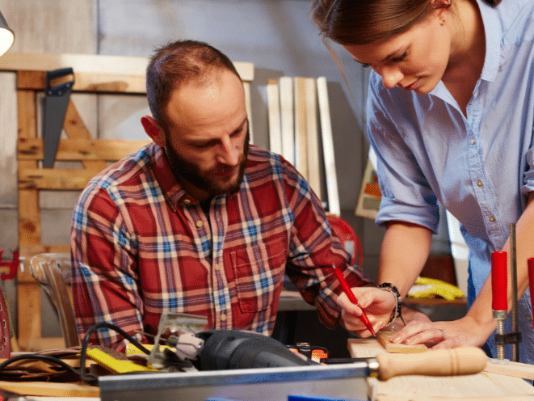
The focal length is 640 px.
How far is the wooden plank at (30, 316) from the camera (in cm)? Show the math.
Edge pixels: (27, 282), (28, 349)
Actual span ≈ 39.2 cm
Apparent span = √((28 - 27)² + (349 - 282)²) = 67 px
Depth = focal length × actual span / apparent span = 640 × 39.2 / 67 = 374.4 cm
